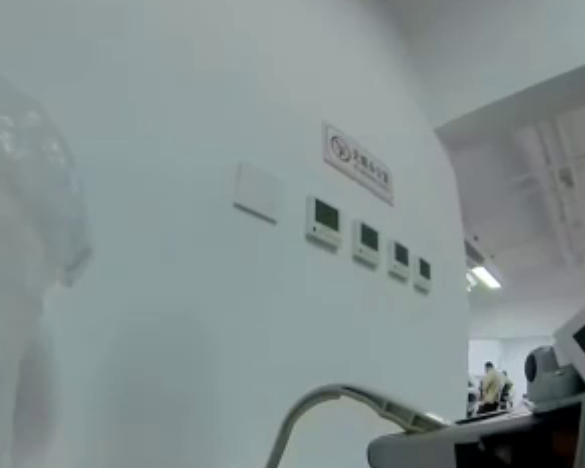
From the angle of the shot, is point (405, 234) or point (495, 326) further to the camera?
point (495, 326)

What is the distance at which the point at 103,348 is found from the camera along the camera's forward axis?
29.5 cm

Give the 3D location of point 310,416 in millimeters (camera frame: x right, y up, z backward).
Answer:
(43, -310, -465)

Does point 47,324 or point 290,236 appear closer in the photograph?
point 47,324

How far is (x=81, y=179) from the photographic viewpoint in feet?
1.13

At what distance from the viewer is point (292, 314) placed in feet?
1.66

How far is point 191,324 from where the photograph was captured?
15.02 inches

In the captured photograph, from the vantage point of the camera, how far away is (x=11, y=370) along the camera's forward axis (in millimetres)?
133

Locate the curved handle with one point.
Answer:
(302, 408)

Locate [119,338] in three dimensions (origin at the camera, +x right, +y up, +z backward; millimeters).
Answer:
(-209, -119, -312)

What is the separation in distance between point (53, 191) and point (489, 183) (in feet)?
14.30

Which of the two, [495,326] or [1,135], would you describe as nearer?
[1,135]

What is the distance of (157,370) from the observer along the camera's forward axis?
1.080 ft

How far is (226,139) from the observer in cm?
52.5

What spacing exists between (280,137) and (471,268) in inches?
195.48

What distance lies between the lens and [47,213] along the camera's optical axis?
0.452ft

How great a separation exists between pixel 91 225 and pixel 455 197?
1.30m

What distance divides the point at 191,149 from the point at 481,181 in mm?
4021
